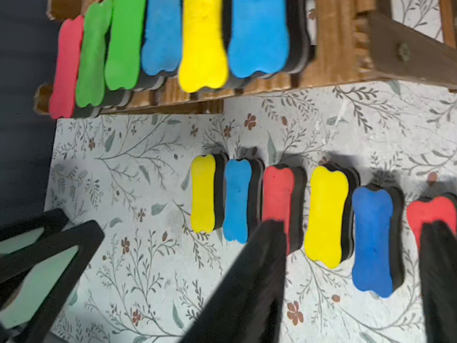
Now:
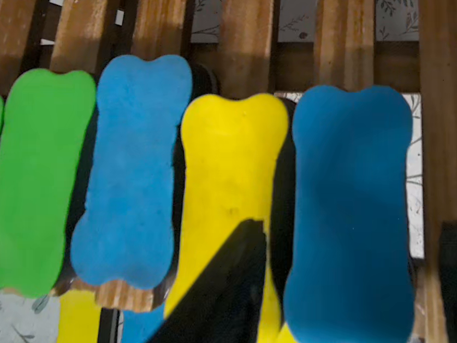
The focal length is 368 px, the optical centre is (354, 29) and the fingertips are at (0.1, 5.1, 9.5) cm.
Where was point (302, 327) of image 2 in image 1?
[236, 67]
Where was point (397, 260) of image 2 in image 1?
[280, 18]
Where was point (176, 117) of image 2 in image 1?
out of view
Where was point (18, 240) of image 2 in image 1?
[121, 62]
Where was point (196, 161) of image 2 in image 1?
out of view
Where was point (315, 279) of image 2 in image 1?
[242, 40]
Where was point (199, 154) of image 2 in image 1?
out of view
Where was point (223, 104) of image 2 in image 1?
out of view
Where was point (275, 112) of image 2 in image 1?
out of view
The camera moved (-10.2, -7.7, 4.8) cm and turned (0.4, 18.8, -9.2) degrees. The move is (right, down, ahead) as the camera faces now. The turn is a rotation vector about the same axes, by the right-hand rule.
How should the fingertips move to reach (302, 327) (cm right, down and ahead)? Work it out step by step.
Same point in image 1: (236, 67)
Lens distortion: small
Corrected for the turn = (236, 67) rotated by (-0.4, -18.8, 9.2) degrees = (75, 43)
Disparity in y = 43 - 327 = -284 px
Pixels from centre = 43 - 29 = 14 px
Depth = (focal length × move down - pixels from centre × move ahead) / disparity = (368 × (-7.7) - 14 × 4.8) / (-284) = (-2833.6 - 67.2) / (-284) = -2900.8 / (-284) = 10.2 cm
Right of the camera ≈ -1.4 cm
Down from the camera ≈ 7.7 cm
From the fingertips = (right, down, depth) - fingertips = (-1.4, 7.7, 10.2) - (0.1, 5.1, 9.5) = (-1.5, 2.6, 0.7) cm
If I closed now, would that point be between the fingertips? no
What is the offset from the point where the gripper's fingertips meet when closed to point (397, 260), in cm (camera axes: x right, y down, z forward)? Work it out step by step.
Same point in image 1: (280, 18)
Lens distortion: small
Corrected for the turn = (280, 18) rotated by (-0.4, -18.8, 9.2) degrees = (144, -5)
Disparity in y = -5 - 260 = -265 px
Pixels from centre = -5 - 29 = -34 px
Depth = (focal length × move down - pixels from centre × move ahead) / disparity = (368 × (-7.7) - (-34) × 4.8) / (-265) = (-2833.6 - (-163.2)) / (-265) = -2670.4 / (-265) = 10.1 cm
Right of the camera ≈ 1.2 cm
Down from the camera ≈ 5.9 cm
From the fingertips = (right, down, depth) - fingertips = (1.2, 5.9, 10.1) - (0.1, 5.1, 9.5) = (1.1, 0.8, 0.6) cm
If I closed now, would that point be between the fingertips? maybe
